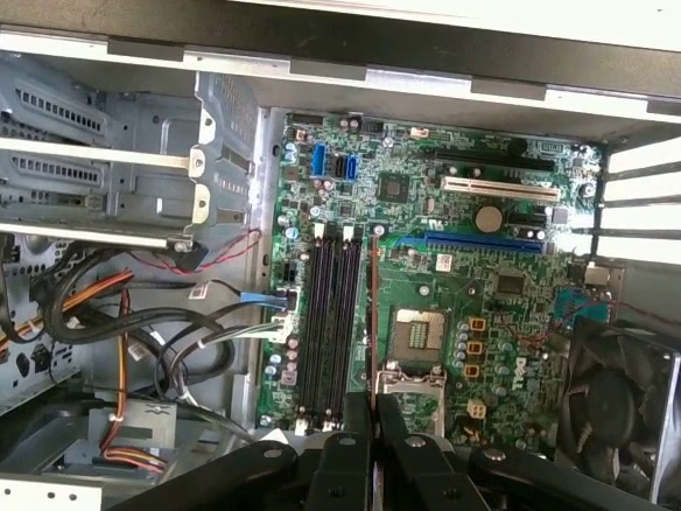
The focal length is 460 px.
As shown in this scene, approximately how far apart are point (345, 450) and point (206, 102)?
17.0 centimetres

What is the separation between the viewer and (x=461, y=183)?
33.7cm

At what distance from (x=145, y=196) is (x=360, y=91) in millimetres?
189

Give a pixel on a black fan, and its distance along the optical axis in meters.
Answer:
[617, 390], 0.257 meters

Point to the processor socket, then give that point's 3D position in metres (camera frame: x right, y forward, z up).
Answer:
(421, 333), at (0.063, 0.357, -0.060)

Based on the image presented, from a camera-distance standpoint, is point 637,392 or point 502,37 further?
point 637,392

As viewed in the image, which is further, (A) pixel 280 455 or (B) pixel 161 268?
(B) pixel 161 268

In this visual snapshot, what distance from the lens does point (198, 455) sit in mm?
317

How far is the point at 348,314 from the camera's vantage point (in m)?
0.351

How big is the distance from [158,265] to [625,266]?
33.8cm

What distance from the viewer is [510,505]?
0.331 ft

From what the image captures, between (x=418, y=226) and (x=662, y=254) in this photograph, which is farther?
(x=418, y=226)

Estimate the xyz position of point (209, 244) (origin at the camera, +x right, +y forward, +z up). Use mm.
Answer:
(-96, 336, 8)

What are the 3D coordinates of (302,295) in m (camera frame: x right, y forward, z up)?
(-0.029, 0.353, -0.031)

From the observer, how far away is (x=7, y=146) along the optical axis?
8.20 inches

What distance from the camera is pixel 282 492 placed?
3.94 inches

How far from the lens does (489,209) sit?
345mm

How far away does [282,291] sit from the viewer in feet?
1.137

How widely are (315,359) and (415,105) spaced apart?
0.647 ft
